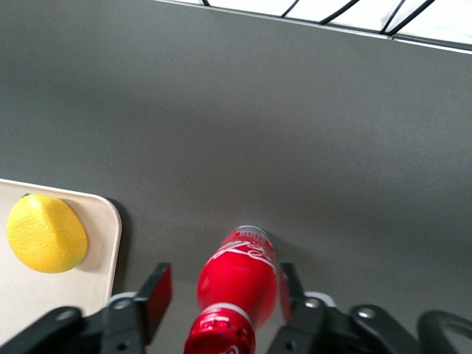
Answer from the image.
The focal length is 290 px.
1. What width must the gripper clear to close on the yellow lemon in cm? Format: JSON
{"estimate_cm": 8.2}
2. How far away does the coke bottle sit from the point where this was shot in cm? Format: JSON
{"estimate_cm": 15.4}
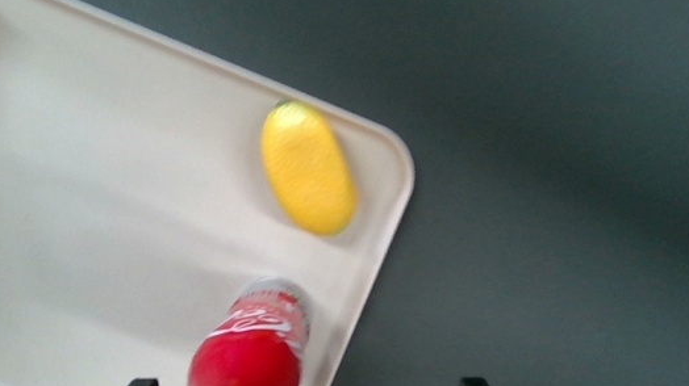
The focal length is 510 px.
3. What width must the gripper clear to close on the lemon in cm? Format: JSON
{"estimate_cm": 4.6}
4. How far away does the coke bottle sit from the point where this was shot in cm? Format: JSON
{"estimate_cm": 20.8}
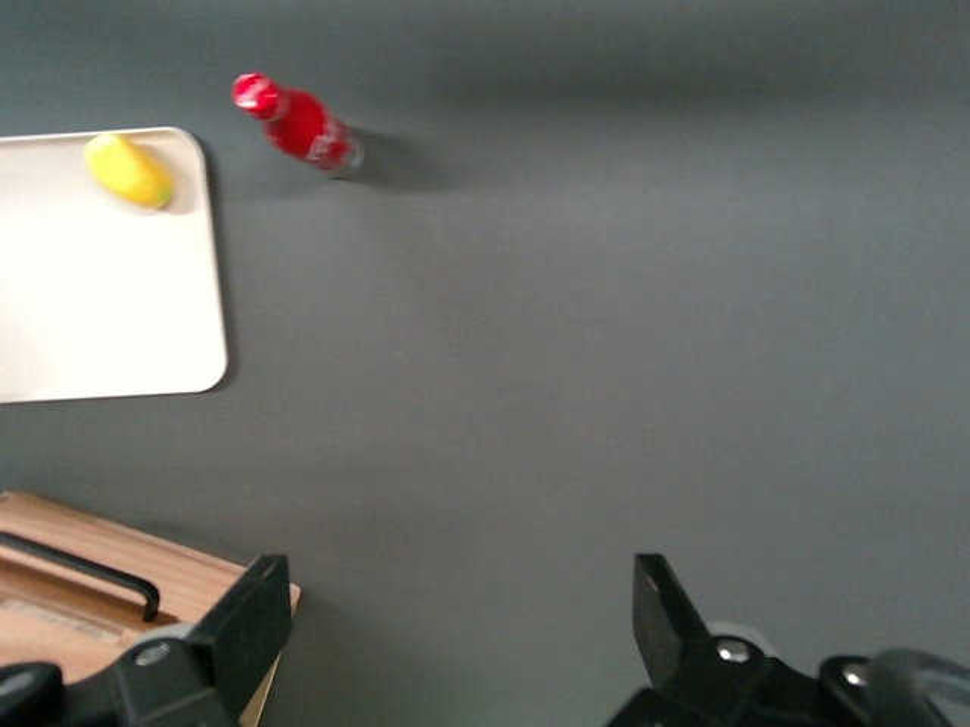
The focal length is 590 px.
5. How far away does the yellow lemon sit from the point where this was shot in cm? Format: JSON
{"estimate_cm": 54.4}
